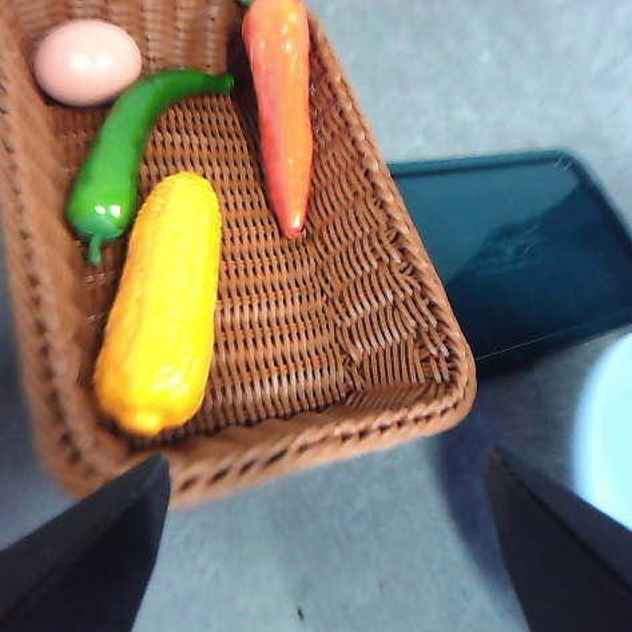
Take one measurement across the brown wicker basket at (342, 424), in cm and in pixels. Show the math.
Actual size ~ 19.7 cm
Edge pixels: (7, 263), (402, 203)
Size in the image = sqrt((402 - 7)**2 + (263 - 203)**2) = 400 px
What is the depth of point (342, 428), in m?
0.26
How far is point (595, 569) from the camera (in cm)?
8.1
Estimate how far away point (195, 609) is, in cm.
26.3
